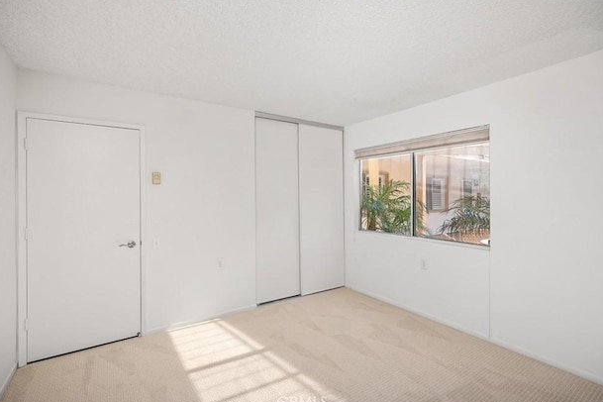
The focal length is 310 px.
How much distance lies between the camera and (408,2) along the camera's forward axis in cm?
174

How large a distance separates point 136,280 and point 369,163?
3.33 m

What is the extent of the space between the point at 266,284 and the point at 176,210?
1.54m

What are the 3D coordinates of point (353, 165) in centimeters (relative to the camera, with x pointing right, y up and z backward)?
(79, 53, -464)

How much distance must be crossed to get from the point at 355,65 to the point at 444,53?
2.21 feet

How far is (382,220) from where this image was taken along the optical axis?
4383mm

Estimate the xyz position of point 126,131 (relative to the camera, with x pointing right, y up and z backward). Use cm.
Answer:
(-174, 69, -308)

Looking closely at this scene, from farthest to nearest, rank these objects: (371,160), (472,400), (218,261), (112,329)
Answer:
(371,160) → (218,261) → (112,329) → (472,400)

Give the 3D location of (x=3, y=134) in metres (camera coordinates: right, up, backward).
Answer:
(-2.21, 0.50, -2.30)

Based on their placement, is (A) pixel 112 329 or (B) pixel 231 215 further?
(B) pixel 231 215

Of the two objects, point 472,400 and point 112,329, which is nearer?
point 472,400

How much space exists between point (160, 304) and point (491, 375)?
3103 millimetres

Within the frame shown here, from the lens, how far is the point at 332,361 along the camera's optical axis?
2.64 metres

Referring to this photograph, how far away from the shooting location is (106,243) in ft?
9.75

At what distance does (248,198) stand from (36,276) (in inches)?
83.2

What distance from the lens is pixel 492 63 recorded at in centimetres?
252

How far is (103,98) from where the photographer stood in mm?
2965

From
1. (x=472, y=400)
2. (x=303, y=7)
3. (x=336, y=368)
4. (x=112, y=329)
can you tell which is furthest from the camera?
(x=112, y=329)

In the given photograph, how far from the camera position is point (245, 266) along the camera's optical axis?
151 inches

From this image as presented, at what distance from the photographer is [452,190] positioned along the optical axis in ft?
11.7

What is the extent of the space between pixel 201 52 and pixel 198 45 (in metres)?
0.12

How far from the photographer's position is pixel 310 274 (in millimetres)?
4450

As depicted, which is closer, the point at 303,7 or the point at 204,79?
the point at 303,7
